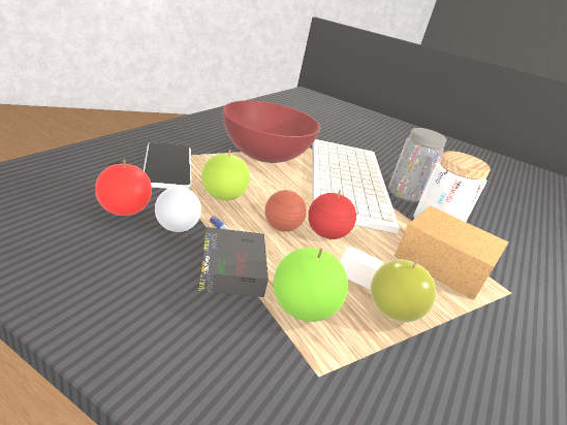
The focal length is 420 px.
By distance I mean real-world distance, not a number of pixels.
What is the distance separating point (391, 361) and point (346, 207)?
8.17 inches

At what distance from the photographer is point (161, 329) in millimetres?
385

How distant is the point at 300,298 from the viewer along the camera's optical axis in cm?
39.6

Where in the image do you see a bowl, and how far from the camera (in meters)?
(271,124), 0.839 meters

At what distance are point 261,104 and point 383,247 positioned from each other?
1.310ft

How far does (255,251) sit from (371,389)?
0.19 meters

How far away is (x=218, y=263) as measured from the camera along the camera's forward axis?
0.44 meters

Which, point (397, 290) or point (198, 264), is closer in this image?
point (397, 290)

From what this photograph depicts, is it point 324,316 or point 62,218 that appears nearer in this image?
point 324,316

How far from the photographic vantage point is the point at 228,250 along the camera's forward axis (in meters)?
0.47

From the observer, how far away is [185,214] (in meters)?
0.49

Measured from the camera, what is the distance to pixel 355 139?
0.97 metres

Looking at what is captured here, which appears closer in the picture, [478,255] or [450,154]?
[478,255]

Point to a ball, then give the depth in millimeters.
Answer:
(285, 210), 536 millimeters

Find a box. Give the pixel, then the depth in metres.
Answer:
(451, 250), 0.525 metres

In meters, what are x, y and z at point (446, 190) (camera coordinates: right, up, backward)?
(0.236, 0.032, -0.614)

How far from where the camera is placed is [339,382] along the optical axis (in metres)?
0.38

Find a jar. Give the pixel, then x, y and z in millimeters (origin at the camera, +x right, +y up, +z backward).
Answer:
[454, 185], at (245, 39, -605)

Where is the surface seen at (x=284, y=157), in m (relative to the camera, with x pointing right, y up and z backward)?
(0.001, 0.096, -0.725)

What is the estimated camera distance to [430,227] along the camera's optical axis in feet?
1.81

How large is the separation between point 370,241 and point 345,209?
0.259 feet
